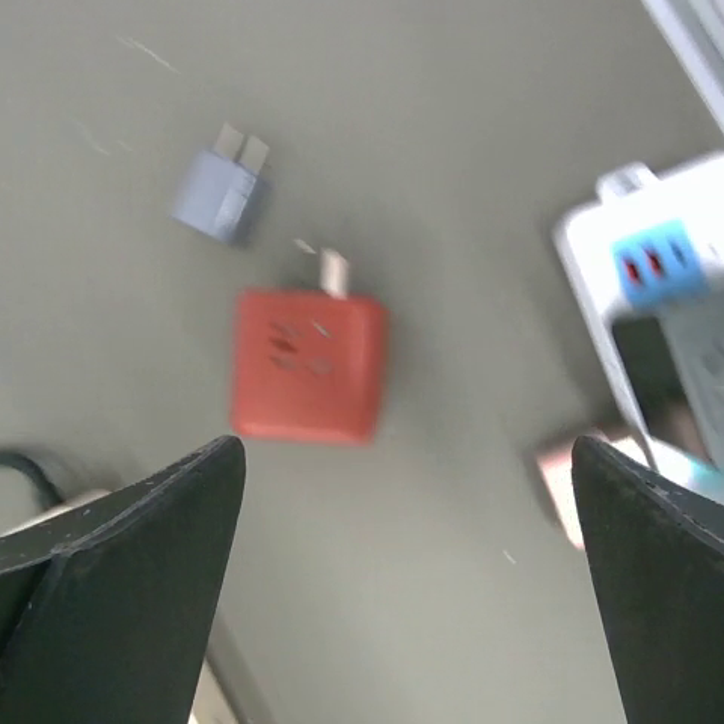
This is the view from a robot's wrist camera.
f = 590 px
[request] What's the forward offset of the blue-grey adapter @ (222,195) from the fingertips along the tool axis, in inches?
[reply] Around 5.4 in forward.
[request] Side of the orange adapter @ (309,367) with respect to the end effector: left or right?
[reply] Left, that's it.
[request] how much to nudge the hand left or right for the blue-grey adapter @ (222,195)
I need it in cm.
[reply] It's 8.1 cm to the left.
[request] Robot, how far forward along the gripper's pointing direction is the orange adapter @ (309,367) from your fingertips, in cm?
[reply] Looks like 6.6 cm.
